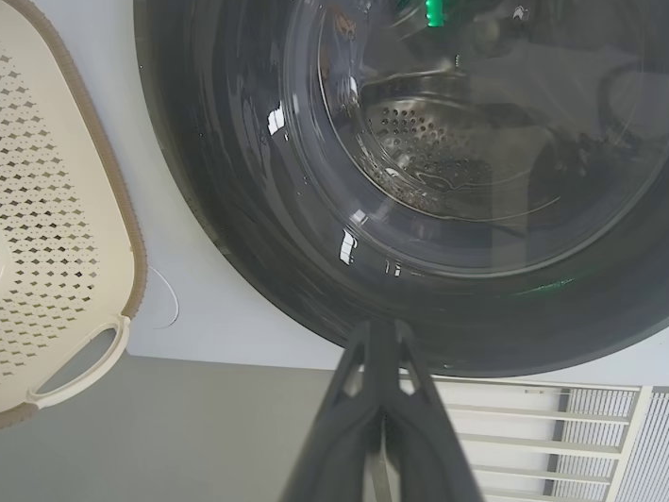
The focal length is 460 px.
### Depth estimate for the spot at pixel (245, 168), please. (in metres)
0.378 metres

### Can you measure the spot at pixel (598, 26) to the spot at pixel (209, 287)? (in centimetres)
42.4 centimetres

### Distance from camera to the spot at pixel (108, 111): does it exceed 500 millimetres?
no

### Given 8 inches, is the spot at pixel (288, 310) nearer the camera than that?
no

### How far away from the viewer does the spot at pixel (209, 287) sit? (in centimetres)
50.8 centimetres

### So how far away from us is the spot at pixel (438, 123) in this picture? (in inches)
14.4 inches

